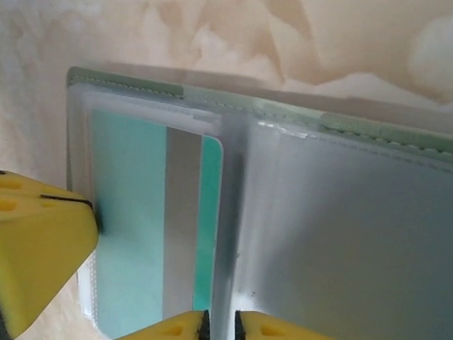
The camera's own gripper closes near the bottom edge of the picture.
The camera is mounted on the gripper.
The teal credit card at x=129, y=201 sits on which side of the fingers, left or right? left
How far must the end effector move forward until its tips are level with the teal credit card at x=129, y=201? around 4.1cm
